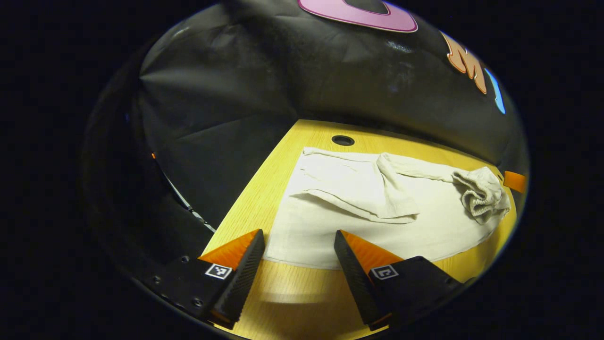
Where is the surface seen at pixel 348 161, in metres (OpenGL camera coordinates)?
(0.081, 0.023, -0.252)

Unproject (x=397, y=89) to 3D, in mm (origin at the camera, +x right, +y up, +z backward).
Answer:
(225, 222, -250)

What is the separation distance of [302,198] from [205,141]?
0.325 metres

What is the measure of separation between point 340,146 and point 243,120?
258 mm

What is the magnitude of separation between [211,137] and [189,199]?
0.270m

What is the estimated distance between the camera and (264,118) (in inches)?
14.91

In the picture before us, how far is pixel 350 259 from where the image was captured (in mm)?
91

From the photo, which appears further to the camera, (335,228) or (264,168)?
(264,168)

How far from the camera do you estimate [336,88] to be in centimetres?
29.6

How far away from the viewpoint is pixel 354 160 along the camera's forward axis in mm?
252

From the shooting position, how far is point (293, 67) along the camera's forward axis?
0.870ft

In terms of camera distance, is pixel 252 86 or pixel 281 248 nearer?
pixel 281 248

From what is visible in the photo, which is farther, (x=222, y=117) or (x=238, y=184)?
(x=238, y=184)

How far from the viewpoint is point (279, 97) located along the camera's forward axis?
0.352 m

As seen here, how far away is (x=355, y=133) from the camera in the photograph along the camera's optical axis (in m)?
0.368

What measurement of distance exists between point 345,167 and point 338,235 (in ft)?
0.445

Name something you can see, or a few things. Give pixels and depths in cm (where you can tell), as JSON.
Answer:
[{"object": "trousers", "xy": [377, 208], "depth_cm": 16.7}, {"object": "table", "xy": [283, 288]}]

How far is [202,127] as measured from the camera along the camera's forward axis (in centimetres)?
31.1
